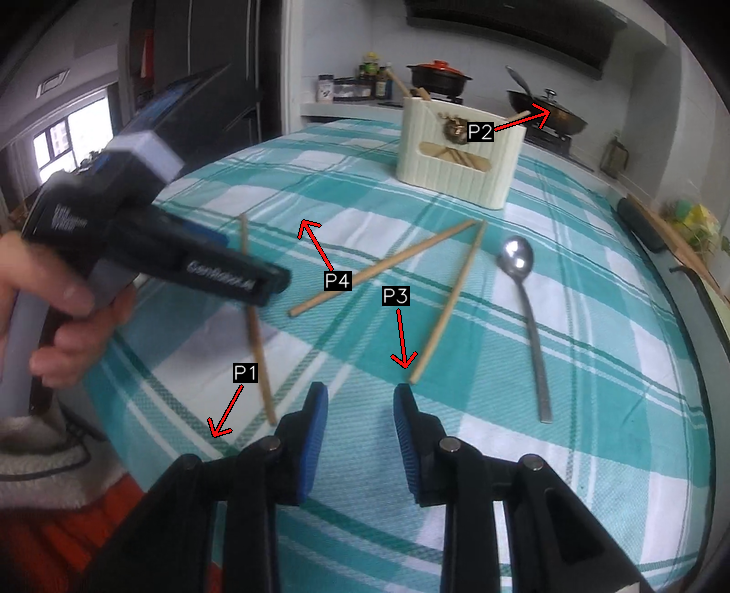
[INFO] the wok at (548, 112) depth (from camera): 22.3 inches
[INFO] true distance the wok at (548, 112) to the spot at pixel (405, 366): 38.9 inches
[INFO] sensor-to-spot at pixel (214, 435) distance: 4.7 inches
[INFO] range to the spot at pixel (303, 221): 10.5 inches
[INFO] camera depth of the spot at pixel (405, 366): 6.3 inches
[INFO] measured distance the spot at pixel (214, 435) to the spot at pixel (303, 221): 8.4 inches
